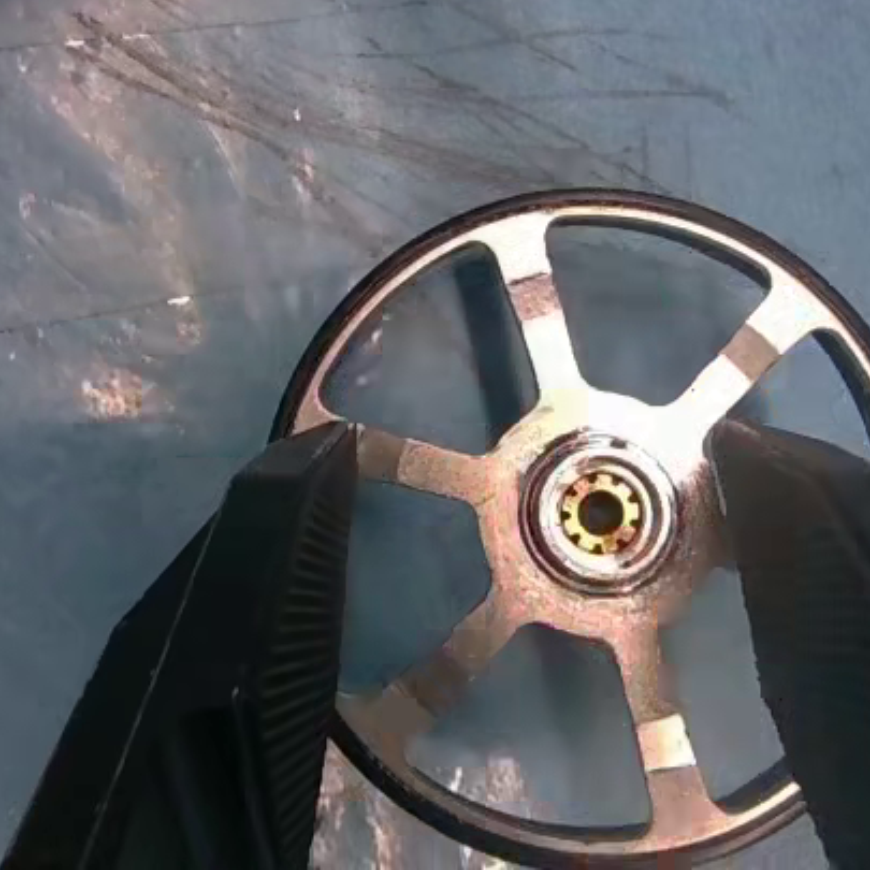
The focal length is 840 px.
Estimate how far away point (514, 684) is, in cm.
11.7
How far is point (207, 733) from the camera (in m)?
0.061
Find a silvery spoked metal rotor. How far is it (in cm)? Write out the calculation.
Pixel: (591, 499)
Edge pixels: (443, 828), (713, 213)
Apparent size = √((713 − 443)² + (828 − 213)²) = 672 px
Real size ≈ 8.0 cm
Distance = focal length × real size / apparent size = 840 × 8.0 / 672 = 10.0 cm
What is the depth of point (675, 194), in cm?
13.3
